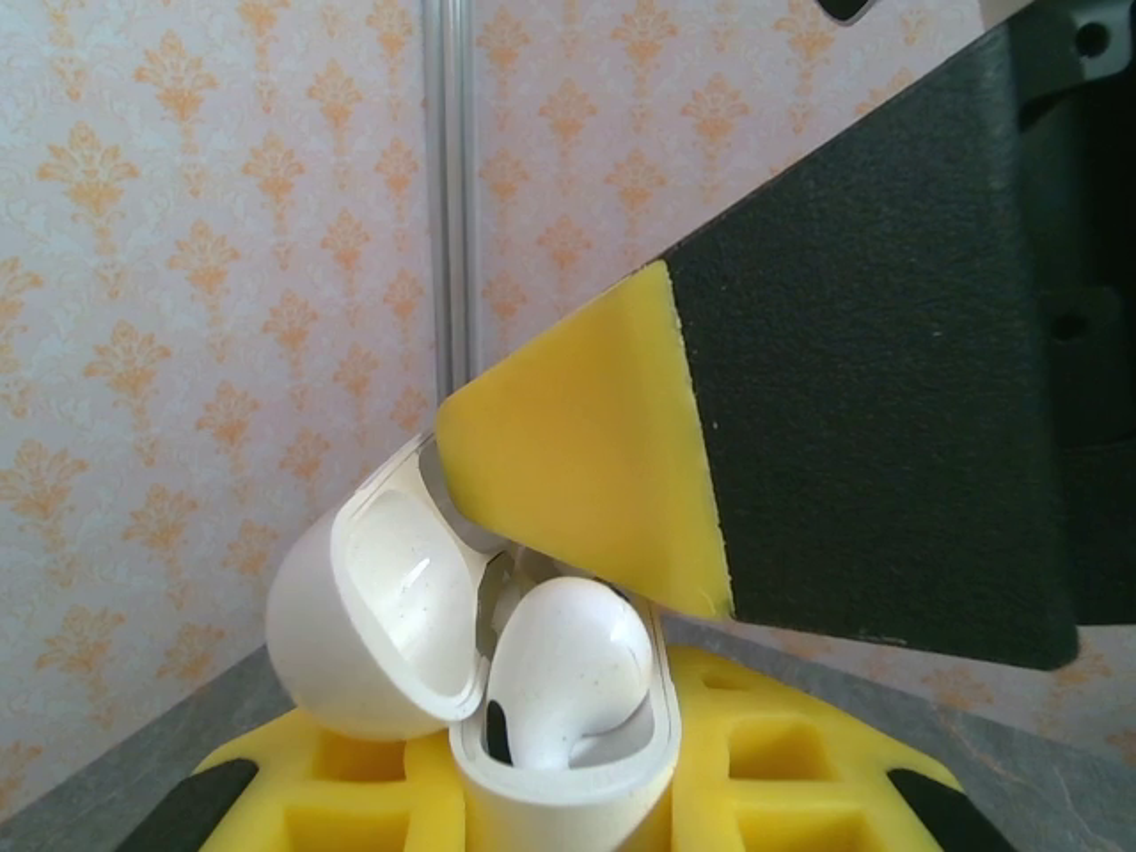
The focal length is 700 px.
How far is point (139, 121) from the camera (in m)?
0.45
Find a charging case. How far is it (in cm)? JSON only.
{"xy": [568, 822], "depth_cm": 5.7}
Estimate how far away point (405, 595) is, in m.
0.07
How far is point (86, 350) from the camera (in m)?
0.45
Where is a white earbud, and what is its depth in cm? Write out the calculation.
Pixel: (568, 662)
Opposite edges: (500, 718), (634, 610)
Apparent span = √((634 − 500)² + (718 − 610)²) = 172 px
Actual span ≈ 1.6 cm
Distance from the camera = focal length × actual span / apparent span = 700 × 1.6 / 172 = 6.5 cm
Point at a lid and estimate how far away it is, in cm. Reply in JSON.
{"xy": [357, 622], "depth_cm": 5.6}
